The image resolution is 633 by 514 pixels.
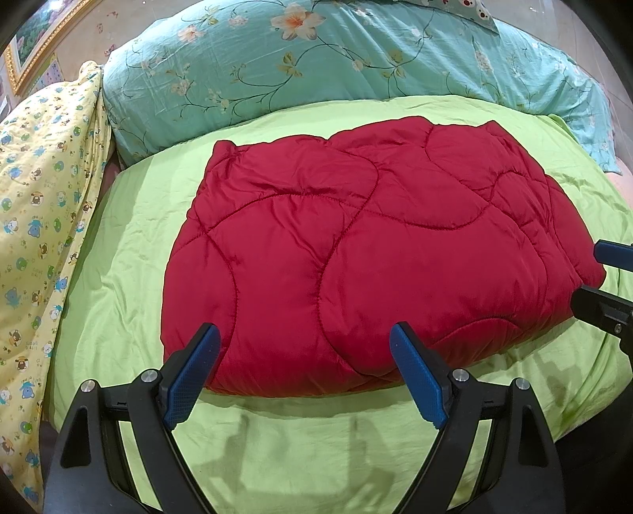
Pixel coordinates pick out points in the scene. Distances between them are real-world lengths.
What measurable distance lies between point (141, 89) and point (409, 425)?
0.816 metres

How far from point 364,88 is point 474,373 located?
24.14 inches

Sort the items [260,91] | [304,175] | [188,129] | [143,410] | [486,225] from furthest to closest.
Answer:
[188,129] → [260,91] → [304,175] → [486,225] → [143,410]

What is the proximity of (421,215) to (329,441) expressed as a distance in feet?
0.691

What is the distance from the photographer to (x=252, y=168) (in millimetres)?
261

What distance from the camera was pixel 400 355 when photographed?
3.71 inches

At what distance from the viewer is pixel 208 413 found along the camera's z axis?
0.192 metres

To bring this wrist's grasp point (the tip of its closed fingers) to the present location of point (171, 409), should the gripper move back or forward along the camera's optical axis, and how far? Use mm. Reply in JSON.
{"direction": "back", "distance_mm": 73}

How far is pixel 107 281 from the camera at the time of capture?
0.327 m

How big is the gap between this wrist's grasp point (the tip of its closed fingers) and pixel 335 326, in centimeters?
3.1

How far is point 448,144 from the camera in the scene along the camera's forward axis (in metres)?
0.228

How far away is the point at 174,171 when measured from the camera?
0.474 metres

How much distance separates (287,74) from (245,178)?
387 mm

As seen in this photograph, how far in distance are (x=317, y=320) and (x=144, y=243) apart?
36.6 centimetres

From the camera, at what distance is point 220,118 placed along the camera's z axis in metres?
0.514

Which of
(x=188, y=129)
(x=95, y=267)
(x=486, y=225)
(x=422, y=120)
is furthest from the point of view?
(x=188, y=129)

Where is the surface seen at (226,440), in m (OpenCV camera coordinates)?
(-0.075, 0.170, 0.174)

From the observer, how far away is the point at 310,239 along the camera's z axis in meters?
0.186

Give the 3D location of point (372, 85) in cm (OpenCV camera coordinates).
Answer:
(16.5, -42.9, 47.3)

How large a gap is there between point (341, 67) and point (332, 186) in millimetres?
445

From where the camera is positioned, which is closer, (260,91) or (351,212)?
(351,212)

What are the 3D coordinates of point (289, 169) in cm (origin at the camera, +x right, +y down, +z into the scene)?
(-1.7, -9.4, 24.1)

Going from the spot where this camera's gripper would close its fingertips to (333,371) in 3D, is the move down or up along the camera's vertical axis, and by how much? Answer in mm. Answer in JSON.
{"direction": "down", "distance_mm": 40}

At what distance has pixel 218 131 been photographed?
52.9 centimetres

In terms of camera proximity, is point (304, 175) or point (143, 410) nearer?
point (143, 410)

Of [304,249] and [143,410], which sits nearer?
[143,410]

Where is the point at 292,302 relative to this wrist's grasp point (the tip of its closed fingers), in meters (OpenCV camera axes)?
(-0.009, -0.006, 0.034)
